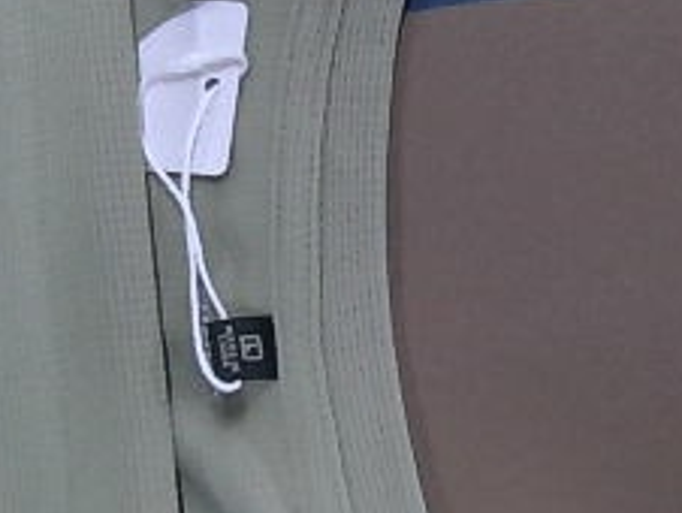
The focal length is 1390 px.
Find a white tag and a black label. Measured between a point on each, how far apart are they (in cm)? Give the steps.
White tag: at (197, 49), depth: about 31.1 cm
Black label: at (236, 339), depth: about 30.3 cm
Gap in the image plane: about 6.5 cm
Depth gap = 31.1 - 30.3 = 0.8 cm
Total distance = sqrt(gap in the image plane^2 + depth gap^2) = sqrt(6.5^2 + 0.8^2) = 6.5 cm
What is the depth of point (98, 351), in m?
0.304
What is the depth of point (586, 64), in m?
0.292
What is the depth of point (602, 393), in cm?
28.6
